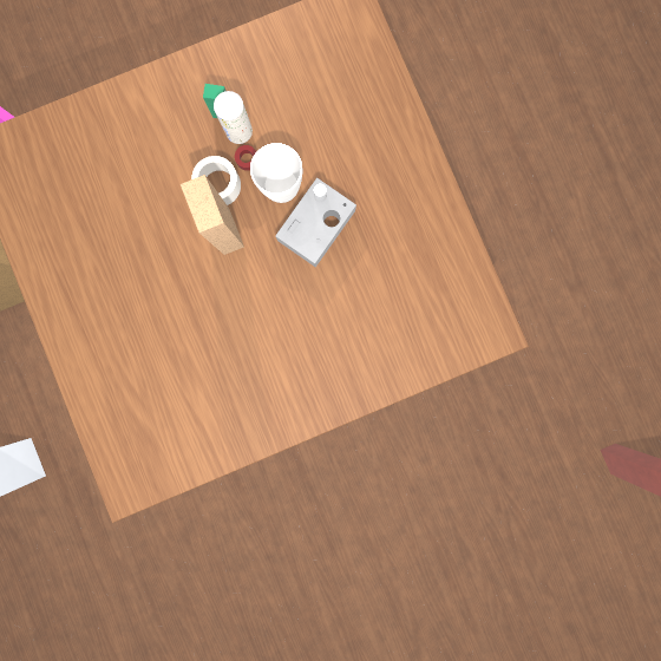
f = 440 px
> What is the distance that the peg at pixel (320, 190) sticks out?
approximately 41 mm
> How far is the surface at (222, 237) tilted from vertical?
approximately 0 deg
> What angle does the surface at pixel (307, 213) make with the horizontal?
approximately 0 deg
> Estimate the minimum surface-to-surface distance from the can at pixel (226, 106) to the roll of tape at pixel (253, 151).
approximately 13 mm
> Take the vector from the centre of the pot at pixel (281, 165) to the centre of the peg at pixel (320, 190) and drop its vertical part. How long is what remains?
approximately 107 mm
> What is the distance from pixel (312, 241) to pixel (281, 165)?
approximately 211 mm
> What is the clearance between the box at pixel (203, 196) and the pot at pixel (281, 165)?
approximately 82 mm
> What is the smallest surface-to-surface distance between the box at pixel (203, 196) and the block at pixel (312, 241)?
approximately 83 mm
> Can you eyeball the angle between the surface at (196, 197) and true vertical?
approximately 90 deg
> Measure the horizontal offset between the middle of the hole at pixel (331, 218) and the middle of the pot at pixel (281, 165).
approximately 157 mm
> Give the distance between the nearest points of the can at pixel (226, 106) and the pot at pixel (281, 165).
approximately 80 mm
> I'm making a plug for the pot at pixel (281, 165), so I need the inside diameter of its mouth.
approximately 109 mm
